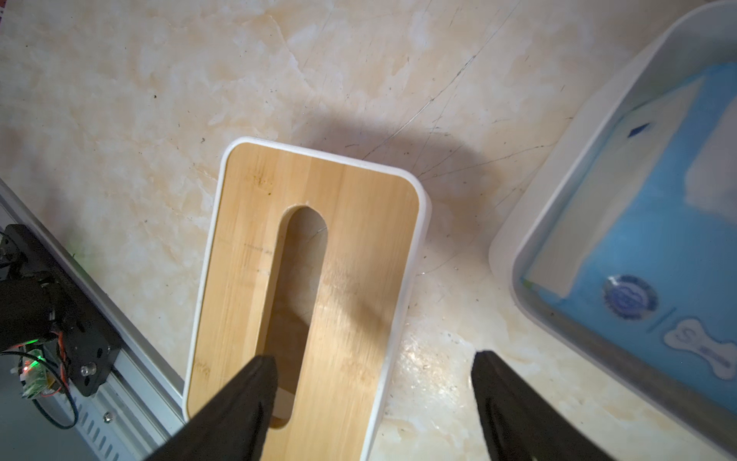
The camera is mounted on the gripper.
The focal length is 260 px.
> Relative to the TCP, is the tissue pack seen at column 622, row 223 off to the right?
Yes.
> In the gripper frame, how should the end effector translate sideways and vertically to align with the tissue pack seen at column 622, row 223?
8.9cm to the right and 4.8cm up.
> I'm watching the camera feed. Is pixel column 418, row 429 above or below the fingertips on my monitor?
Below.
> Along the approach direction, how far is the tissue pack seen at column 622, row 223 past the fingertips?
About 2.1cm.
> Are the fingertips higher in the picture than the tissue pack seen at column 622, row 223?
No.
